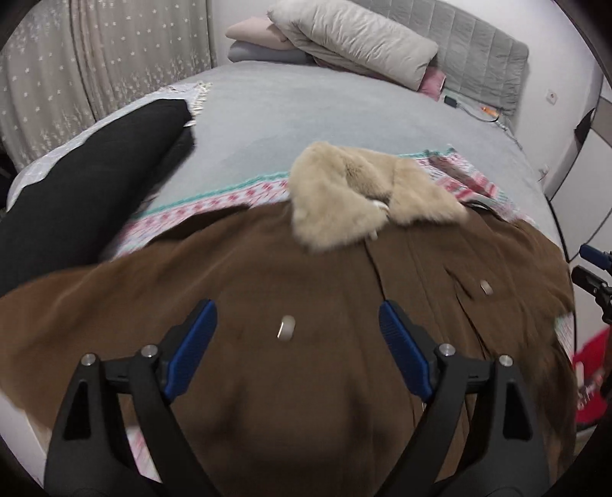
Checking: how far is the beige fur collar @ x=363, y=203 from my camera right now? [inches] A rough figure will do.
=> That's 11 inches.
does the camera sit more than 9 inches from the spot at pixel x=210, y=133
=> Yes
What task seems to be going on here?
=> Folding or arranging a coat
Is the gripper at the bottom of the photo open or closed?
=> The gripper is open.
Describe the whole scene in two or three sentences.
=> A brown coat with a fluffy beige collar is spread out on a bed covered with grey bedding. Black gripper fingers with blue pads reach in from the bottom of the view, and another gripper is partly visible at the right edge. Pillows or folded bedding and a grey padded headboard are at the far end, with a patterned curtain at the upper left.
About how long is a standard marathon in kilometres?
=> A standard marathon is about 42.2 kilometres long.
